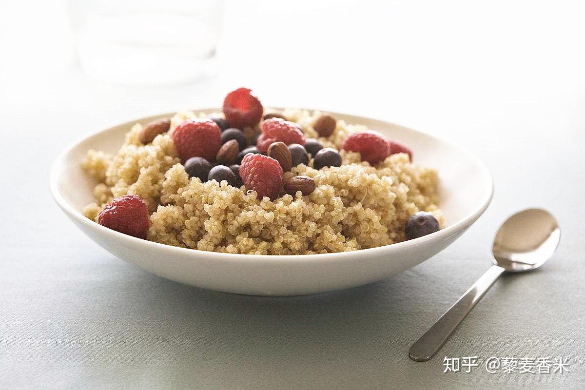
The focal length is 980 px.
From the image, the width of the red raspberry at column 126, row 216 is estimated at 2.3 cm.
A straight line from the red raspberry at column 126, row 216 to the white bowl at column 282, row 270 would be 8.3 cm long.
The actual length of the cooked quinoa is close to 16.3 cm.
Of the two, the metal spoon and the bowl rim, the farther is the metal spoon.
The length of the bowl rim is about 18.7 cm.
